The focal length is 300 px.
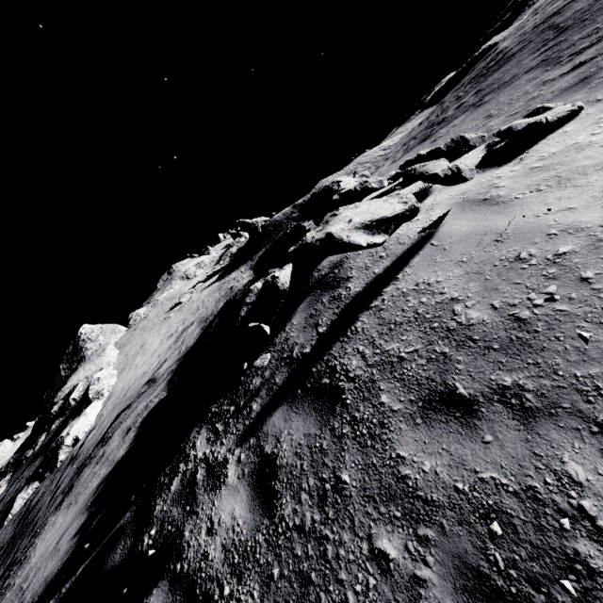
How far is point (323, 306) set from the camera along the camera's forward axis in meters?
4.66

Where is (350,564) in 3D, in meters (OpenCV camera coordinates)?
(0.33, 1.80, 2.07)

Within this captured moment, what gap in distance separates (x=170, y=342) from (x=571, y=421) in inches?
1087

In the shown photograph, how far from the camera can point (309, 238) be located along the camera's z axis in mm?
2957

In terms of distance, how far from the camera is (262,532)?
272 cm

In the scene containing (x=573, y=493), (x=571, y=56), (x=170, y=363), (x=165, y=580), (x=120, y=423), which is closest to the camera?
(x=573, y=493)

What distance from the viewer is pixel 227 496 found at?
3.29 metres

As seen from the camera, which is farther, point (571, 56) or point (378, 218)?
point (571, 56)

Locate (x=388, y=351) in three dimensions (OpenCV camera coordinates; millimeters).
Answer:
(892, 516, 3086)

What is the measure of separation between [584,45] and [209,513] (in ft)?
36.9

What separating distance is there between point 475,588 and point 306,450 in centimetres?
165

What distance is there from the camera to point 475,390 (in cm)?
224

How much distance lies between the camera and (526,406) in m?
1.96

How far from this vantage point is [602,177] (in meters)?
2.87

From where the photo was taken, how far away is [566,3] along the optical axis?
12.2m

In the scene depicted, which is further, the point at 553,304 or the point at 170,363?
the point at 170,363

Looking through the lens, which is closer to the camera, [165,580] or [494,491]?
[494,491]

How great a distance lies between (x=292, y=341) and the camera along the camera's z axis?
180 inches

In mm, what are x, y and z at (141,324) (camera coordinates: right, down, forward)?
(-22859, 3304, 43156)

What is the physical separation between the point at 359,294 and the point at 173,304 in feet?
142

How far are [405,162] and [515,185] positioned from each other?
4.08 m

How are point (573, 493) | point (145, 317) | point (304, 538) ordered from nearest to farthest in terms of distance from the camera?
point (573, 493) → point (304, 538) → point (145, 317)

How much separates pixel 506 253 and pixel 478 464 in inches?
77.2
